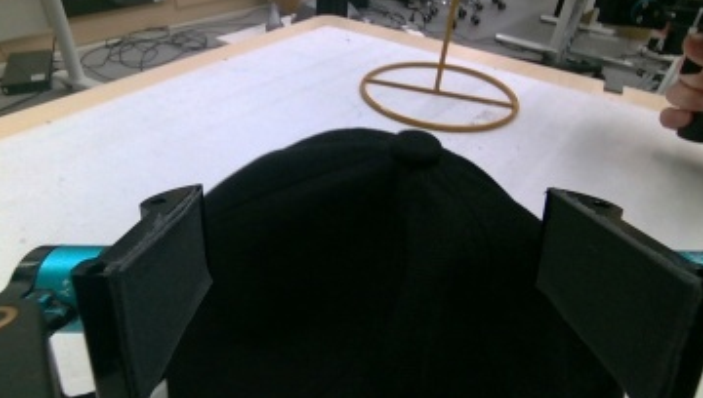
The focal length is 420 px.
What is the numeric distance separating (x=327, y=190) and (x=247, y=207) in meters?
0.027

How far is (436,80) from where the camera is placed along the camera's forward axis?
0.431 meters

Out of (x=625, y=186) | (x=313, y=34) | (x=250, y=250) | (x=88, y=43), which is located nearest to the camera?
(x=250, y=250)

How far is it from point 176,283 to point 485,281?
0.232 feet

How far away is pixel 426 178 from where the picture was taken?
0.426 feet

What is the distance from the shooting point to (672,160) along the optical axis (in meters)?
0.365

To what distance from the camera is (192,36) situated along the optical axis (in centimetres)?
241.8

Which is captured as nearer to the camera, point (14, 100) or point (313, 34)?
point (313, 34)

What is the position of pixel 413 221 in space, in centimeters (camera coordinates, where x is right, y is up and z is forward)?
(1.8, -0.7, 12.8)

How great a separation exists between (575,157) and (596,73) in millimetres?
2132

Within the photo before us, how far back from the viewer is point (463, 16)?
308.0 cm

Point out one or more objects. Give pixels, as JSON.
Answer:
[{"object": "black cap", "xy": [385, 278]}]

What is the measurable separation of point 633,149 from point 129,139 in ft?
1.401

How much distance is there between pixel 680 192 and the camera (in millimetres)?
329

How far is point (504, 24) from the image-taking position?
9.752 feet

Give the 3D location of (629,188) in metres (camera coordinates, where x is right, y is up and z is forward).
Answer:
(0.210, 0.008, 0.329)

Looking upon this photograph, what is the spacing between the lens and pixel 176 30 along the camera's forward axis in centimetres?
248.7

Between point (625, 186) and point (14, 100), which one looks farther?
point (14, 100)
